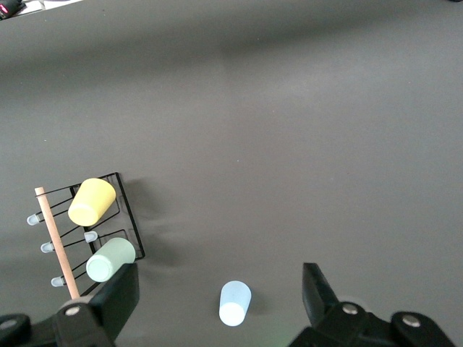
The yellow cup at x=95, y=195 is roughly 67 millimeters across.
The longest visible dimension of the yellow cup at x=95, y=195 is 104 millimeters.
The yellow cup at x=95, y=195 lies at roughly 578 millimeters from the camera.
